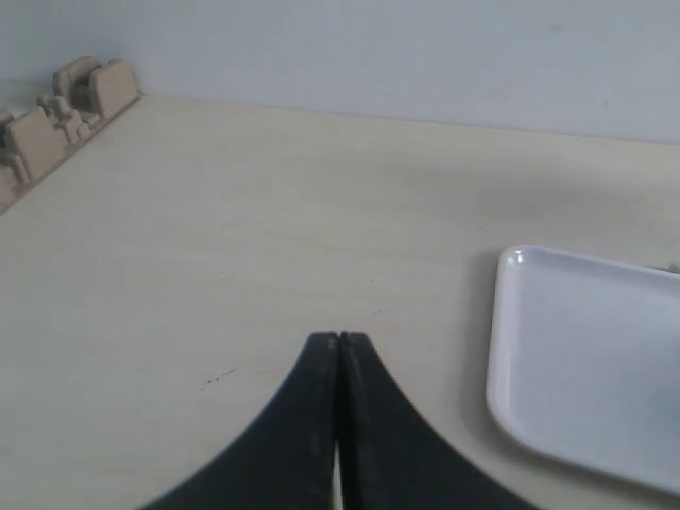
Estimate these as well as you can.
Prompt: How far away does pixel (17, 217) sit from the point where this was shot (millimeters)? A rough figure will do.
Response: ~470 mm

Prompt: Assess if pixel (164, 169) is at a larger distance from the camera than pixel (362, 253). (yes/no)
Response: yes

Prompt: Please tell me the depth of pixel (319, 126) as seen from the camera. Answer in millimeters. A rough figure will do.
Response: ~657 mm

